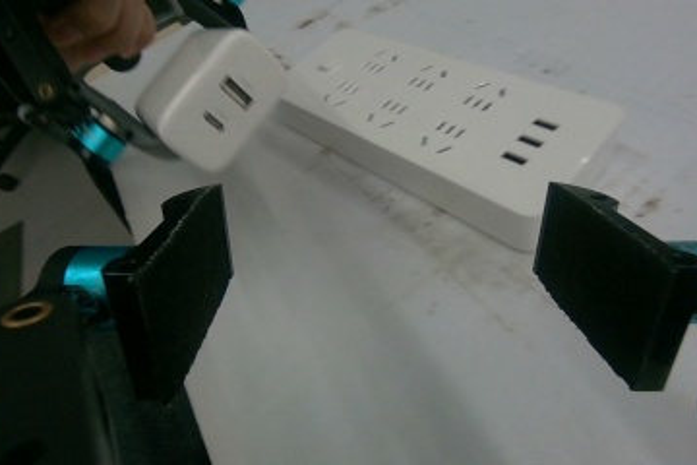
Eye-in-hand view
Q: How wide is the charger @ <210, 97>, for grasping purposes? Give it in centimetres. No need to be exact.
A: 4 cm
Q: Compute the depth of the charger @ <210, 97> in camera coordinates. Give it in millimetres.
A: 149 mm
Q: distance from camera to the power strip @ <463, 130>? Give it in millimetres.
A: 229 mm
